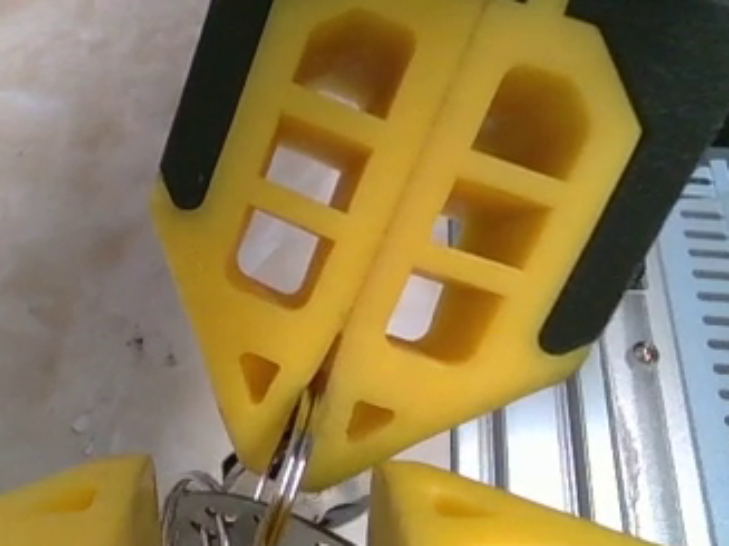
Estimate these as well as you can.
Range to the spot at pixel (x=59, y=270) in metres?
Close to 0.381 metres.

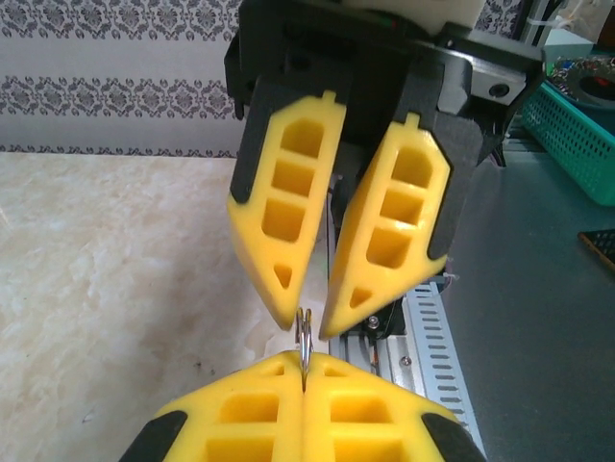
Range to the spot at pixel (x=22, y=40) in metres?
Close to 0.608 metres.

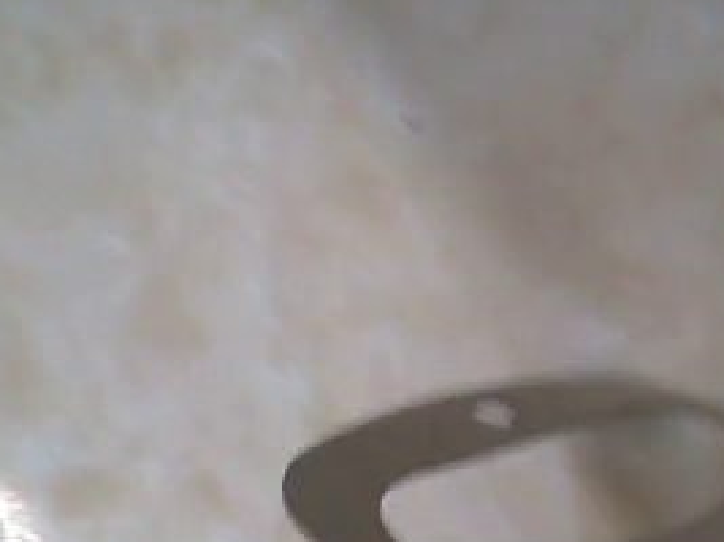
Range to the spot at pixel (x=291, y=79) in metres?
Close to 0.276 metres.

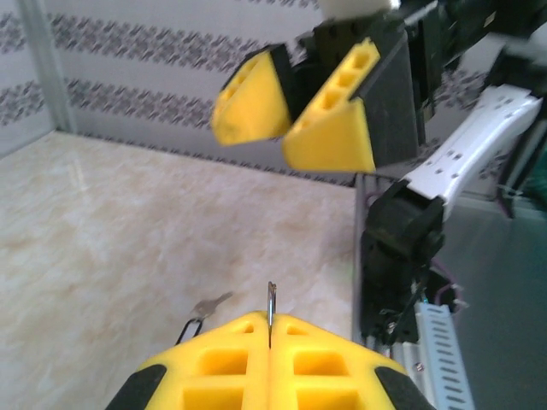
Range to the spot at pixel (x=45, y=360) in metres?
Close to 0.351 metres.

